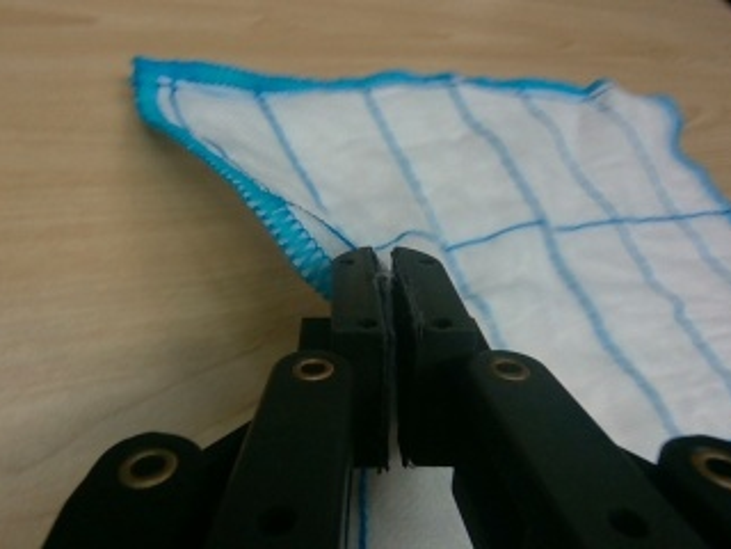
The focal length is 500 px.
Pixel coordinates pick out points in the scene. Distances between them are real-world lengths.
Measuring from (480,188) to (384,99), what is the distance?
0.190 feet

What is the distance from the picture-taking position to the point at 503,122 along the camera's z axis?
0.24 metres

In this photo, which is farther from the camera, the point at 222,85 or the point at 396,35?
the point at 396,35

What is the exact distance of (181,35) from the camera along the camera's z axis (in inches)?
7.71

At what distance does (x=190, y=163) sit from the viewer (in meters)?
0.16

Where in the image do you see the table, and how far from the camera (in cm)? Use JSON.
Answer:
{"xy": [23, 229], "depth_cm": 12.8}

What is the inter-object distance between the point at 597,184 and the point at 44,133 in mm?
224

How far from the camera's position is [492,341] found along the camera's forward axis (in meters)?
0.16

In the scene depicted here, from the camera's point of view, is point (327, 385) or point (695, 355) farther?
point (695, 355)

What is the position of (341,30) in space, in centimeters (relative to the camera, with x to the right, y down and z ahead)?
(-1.2, -11.7, 23.8)

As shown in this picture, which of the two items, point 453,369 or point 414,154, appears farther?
point 414,154

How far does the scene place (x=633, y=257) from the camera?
213 mm

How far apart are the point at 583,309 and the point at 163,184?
0.15 meters

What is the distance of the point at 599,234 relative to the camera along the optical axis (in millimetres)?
213

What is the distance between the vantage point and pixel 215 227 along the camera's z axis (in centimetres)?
15.0

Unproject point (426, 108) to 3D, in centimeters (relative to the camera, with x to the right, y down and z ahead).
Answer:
(2.7, -7.4, 22.3)

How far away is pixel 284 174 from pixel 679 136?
0.24m

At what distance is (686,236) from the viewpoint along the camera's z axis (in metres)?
0.23

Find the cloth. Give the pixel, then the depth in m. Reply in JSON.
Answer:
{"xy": [537, 172], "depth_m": 0.225}
